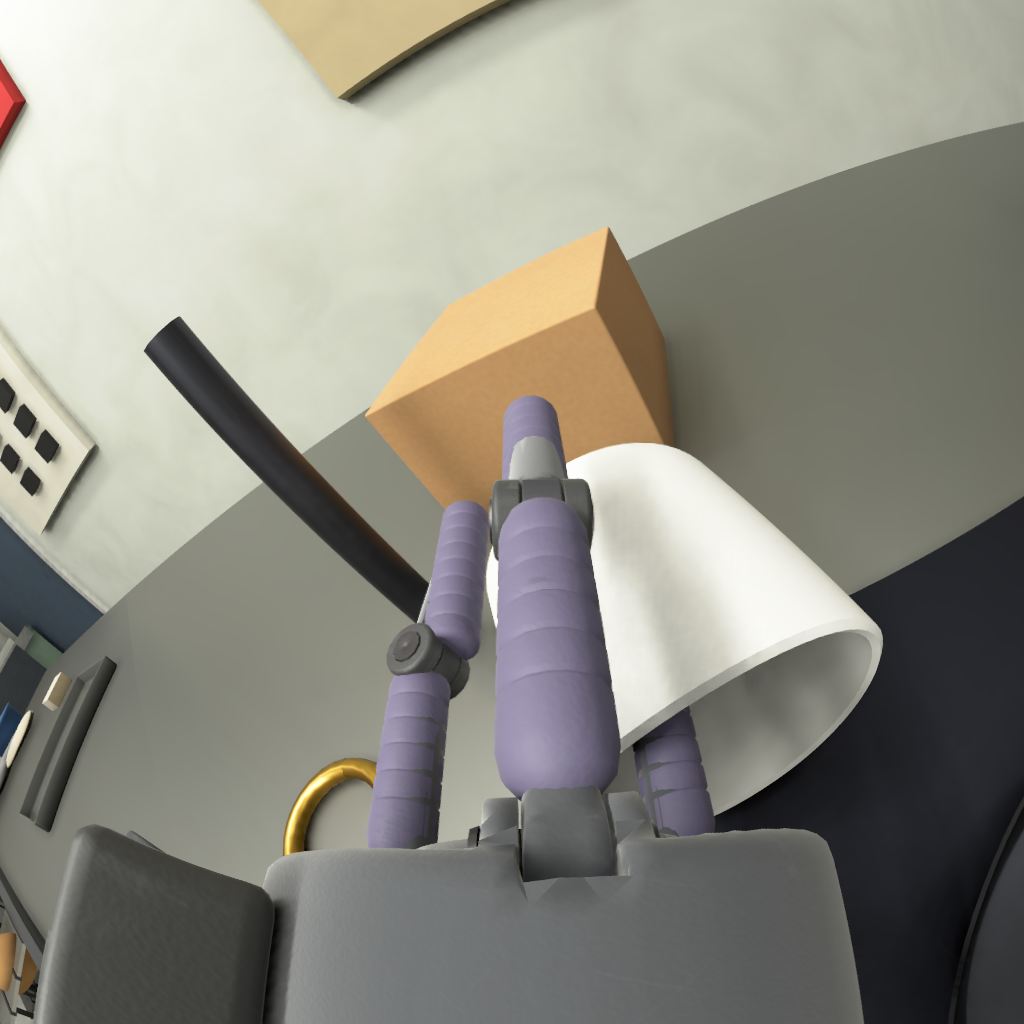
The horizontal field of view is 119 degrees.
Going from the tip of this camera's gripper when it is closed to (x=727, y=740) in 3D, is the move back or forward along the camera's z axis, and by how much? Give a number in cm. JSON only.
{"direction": "forward", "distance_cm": 2.1}

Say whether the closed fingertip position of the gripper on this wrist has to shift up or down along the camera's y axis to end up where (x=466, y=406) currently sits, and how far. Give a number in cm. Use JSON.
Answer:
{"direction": "up", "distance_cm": 7.6}

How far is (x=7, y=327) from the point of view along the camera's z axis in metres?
1.28

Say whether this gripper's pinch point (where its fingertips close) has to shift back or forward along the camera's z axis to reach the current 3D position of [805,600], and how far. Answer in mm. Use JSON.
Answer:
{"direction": "back", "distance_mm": 42}

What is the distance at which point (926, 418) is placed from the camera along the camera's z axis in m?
0.24

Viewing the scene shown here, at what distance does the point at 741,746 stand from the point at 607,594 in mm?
96

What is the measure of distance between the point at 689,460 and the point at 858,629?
7.7cm

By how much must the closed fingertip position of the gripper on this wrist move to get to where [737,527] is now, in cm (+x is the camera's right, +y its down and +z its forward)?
(5.0, 0.4, -1.9)

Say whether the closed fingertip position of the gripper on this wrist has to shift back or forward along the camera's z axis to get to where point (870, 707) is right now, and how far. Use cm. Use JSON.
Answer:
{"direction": "forward", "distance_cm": 1.8}

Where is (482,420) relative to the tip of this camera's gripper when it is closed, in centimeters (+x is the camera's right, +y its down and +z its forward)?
(-2.7, -6.6, 22.4)

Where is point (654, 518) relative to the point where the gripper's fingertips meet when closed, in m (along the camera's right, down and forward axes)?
(0.030, 0.001, -0.013)

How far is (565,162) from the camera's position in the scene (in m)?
1.15

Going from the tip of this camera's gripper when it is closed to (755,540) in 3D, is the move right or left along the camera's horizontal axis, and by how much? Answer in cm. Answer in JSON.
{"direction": "right", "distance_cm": 5.3}

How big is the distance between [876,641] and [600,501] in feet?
0.27

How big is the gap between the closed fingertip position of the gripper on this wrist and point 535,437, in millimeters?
32

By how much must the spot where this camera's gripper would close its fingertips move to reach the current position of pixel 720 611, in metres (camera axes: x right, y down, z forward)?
(0.036, 0.019, -0.041)

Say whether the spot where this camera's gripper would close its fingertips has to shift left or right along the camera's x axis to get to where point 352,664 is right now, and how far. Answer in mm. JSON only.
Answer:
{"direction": "left", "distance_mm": 143}

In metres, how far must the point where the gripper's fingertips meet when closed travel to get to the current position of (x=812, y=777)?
0.15

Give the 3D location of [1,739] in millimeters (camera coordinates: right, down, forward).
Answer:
(-2207, 984, 1142)

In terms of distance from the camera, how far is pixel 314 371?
1568 mm
